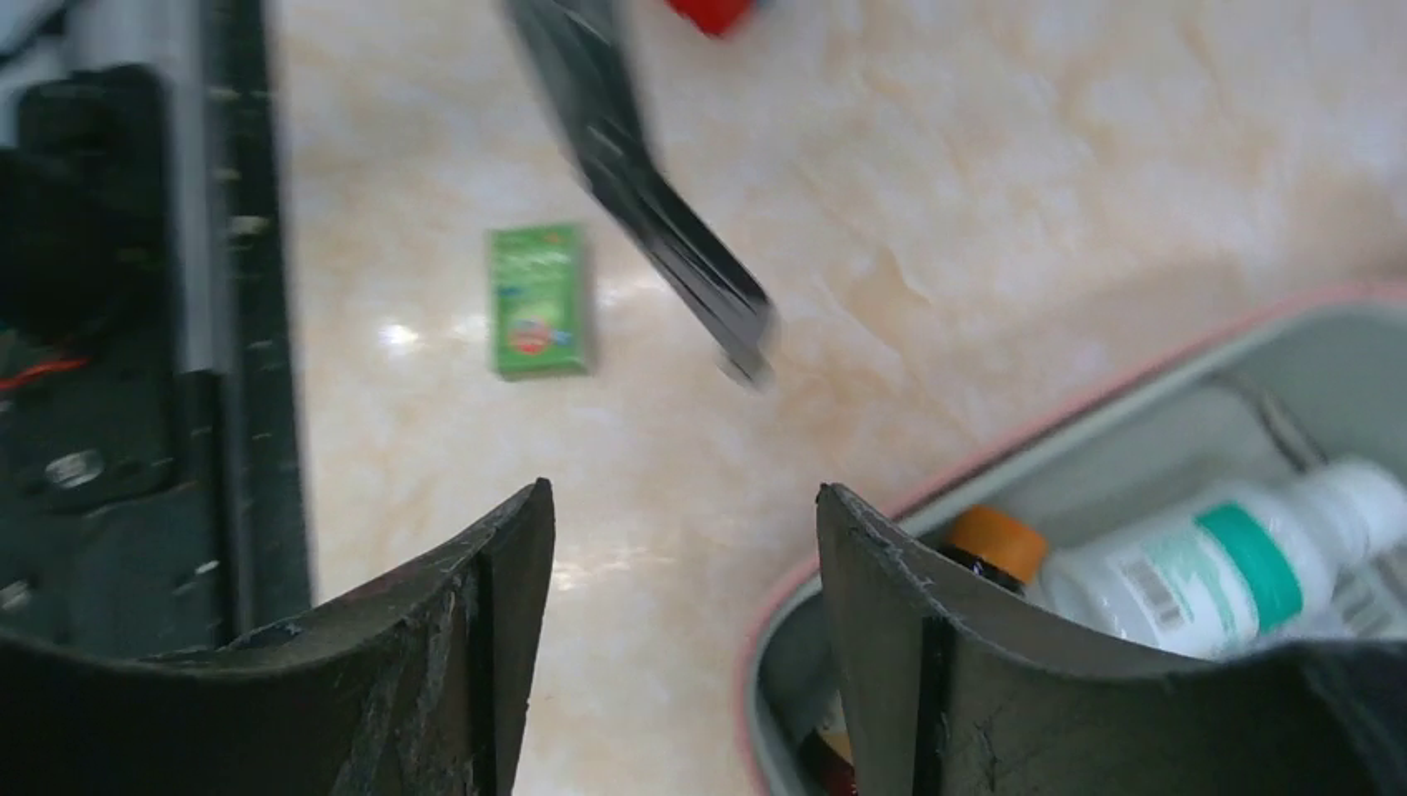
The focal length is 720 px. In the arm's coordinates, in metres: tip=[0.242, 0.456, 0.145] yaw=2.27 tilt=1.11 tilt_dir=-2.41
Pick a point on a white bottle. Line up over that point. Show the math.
White bottle: pixel (1231, 564)
Spot straight below the gripper: (711, 537)
Error right in the picture ≈ 0.154 m
Error up in the picture ≈ -0.012 m
Picture right, in the arm's axes = (cos(yaw), sin(yaw)) = (cos(2.27), sin(2.27)) = (-0.644, 0.765)
Picture up, in the arm's axes = (-sin(yaw), cos(yaw)) = (-0.765, -0.644)
Move = error right * picture right + error up * picture up = 0.154 * (-0.644, 0.765) + (-0.012) * (-0.765, -0.644) = (-0.090, 0.126) m
New position = tip + move = (0.242, 0.456) + (-0.090, 0.126) = (0.152, 0.582) m
Length of the move = sqrt((-0.090)^2 + 0.126^2) = 0.155 m
Already lined up (within 0.02 m)? 0.155 >= 0.02, so no
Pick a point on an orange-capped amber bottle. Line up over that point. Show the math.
Orange-capped amber bottle: pixel (993, 543)
Spot straight below the gripper: (711, 537)
Error right in the picture ≈ 0.088 m
Error up in the picture ≈ -0.005 m
Picture right, in the arm's axes = (cos(yaw), sin(yaw)) = (cos(2.27), sin(2.27)) = (-0.644, 0.765)
Picture up, in the arm's axes = (-sin(yaw), cos(yaw)) = (-0.765, -0.644)
Move = error right * picture right + error up * picture up = 0.088 * (-0.644, 0.765) + (-0.005) * (-0.765, -0.644) = (-0.053, 0.071) m
New position = tip + move = (0.242, 0.456) + (-0.053, 0.071) = (0.189, 0.527) m
Length of the move = sqrt((-0.053)^2 + 0.071^2) = 0.089 m
Already lined up (within 0.02 m)? 0.089 >= 0.02, so no
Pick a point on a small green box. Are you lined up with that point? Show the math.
Small green box: pixel (538, 300)
Spot straight below the gripper: (711, 537)
Error right in the picture ≈ -0.067 m
Error up in the picture ≈ 0.089 m
Picture right, in the arm's axes = (cos(yaw), sin(yaw)) = (cos(2.27), sin(2.27)) = (-0.644, 0.765)
Picture up, in the arm's axes = (-sin(yaw), cos(yaw)) = (-0.765, -0.644)
Move = error right * picture right + error up * picture up = -0.067 * (-0.644, 0.765) + 0.089 * (-0.765, -0.644) = (-0.025, -0.109) m
New position = tip + move = (0.242, 0.456) + (-0.025, -0.109) = (0.217, 0.347) m
Length of the move = sqrt((-0.025)^2 + (-0.109)^2) = 0.112 m
Lined up (within 0.02 m)? 0.112 >= 0.02, so no
